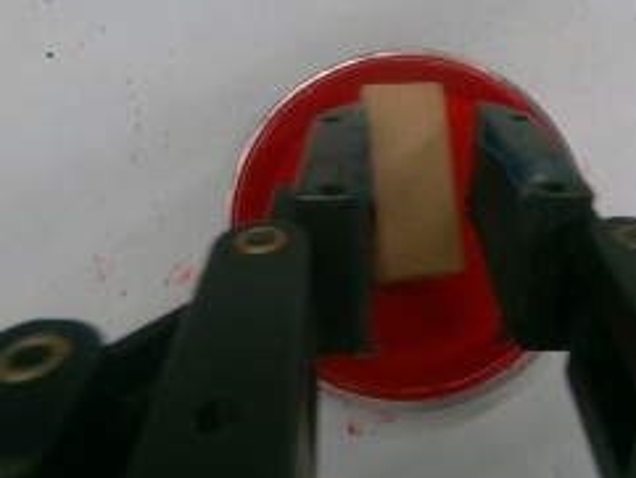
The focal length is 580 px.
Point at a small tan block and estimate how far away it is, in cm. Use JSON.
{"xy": [413, 180], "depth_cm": 10.5}
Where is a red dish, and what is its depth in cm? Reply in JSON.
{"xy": [413, 331], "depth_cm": 12.2}
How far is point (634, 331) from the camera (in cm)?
6.4
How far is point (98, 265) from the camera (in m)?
0.141
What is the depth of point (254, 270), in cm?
7.1
